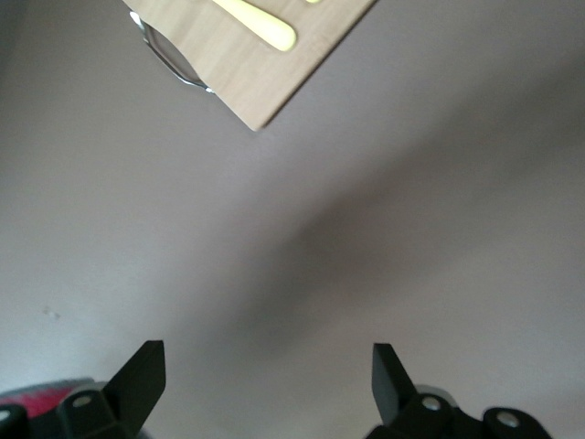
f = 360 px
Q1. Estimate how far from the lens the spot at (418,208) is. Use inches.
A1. 14.6 inches

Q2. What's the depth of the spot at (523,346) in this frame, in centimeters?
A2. 40.3 centimeters

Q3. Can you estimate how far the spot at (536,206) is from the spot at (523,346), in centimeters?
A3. 17.2 centimeters

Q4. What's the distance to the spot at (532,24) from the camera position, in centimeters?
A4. 29.0 centimeters

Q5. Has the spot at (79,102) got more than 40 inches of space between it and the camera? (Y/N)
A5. N

